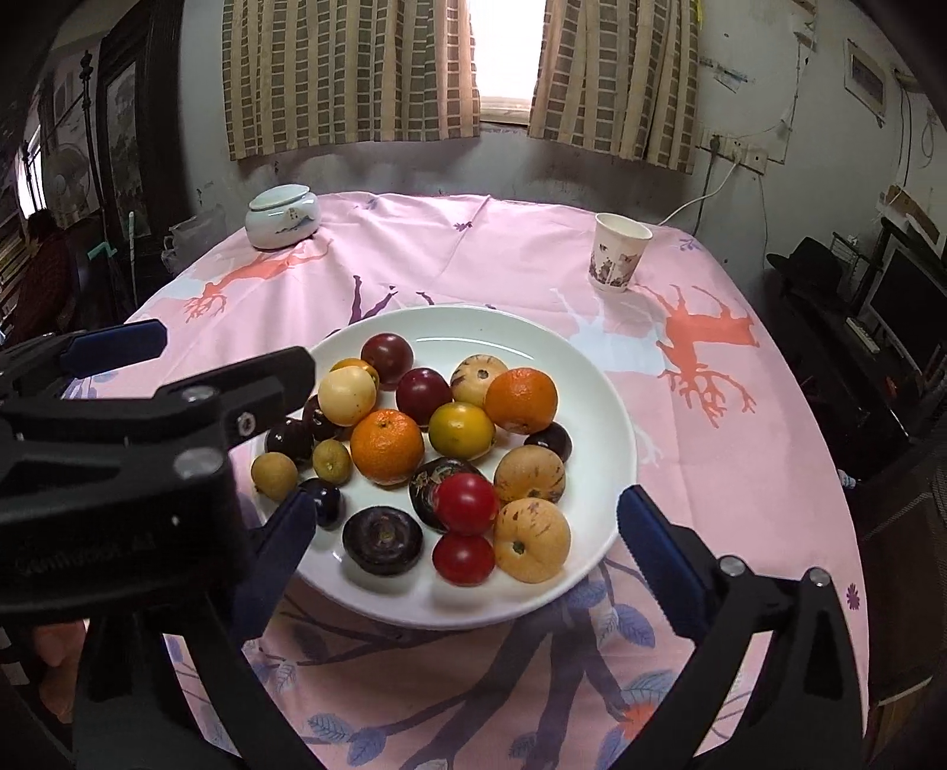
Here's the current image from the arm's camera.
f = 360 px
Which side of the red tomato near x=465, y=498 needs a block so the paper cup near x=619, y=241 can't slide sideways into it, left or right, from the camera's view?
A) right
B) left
A
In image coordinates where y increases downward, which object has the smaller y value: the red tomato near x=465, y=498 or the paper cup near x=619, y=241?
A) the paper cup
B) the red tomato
A
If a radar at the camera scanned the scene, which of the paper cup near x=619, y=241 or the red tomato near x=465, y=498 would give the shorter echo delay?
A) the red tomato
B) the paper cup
A
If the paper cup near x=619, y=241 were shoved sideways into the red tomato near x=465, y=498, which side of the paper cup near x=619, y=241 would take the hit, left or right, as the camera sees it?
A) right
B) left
B
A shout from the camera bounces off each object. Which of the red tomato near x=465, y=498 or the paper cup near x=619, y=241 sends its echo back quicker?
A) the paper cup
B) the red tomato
B
